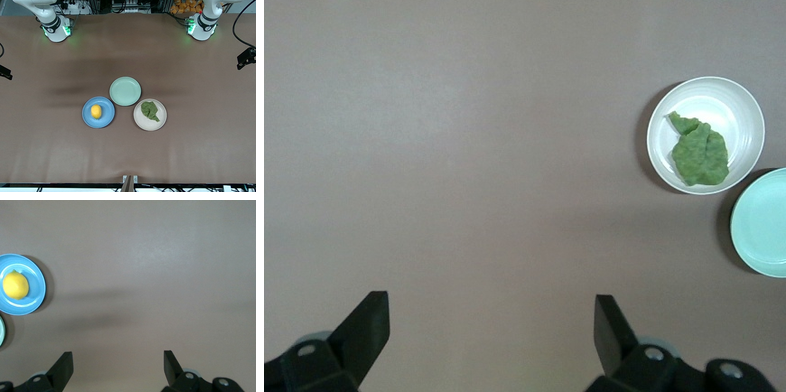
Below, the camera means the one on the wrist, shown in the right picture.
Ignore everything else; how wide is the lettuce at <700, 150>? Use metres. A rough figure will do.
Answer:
approximately 0.09 m
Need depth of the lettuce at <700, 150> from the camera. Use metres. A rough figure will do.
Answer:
approximately 0.59 m
